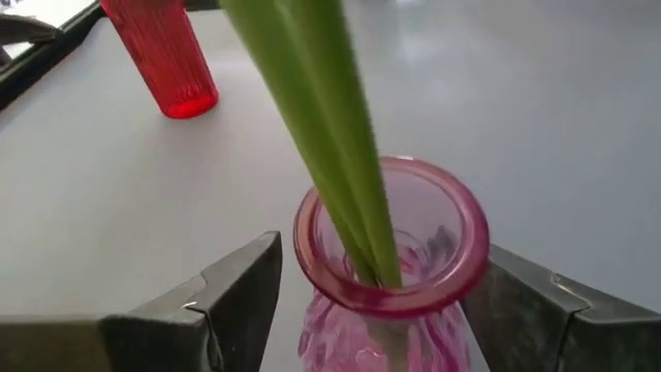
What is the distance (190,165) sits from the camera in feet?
0.793

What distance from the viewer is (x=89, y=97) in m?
0.319

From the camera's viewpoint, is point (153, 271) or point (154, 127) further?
point (154, 127)

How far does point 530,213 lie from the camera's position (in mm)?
192

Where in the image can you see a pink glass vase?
(413,289)

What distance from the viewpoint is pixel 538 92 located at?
0.883 ft

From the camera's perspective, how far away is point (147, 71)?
0.821ft

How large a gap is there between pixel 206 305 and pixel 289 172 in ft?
0.564

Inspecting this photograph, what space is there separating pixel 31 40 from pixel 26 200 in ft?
0.820

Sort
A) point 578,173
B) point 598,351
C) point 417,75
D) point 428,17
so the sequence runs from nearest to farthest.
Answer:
point 598,351 < point 578,173 < point 417,75 < point 428,17

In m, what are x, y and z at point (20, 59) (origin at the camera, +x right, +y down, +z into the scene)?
(-0.332, -0.137, 0.351)

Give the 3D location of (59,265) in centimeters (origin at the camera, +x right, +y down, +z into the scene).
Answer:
(-16.0, 4.4, 19.3)

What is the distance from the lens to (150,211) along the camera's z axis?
0.215 metres

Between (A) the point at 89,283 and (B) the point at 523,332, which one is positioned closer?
(B) the point at 523,332

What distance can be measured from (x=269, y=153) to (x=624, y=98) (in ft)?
0.903

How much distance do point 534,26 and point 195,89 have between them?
13.48 inches

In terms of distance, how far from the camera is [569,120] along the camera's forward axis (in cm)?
24.3

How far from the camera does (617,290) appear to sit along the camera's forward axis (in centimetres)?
15.9
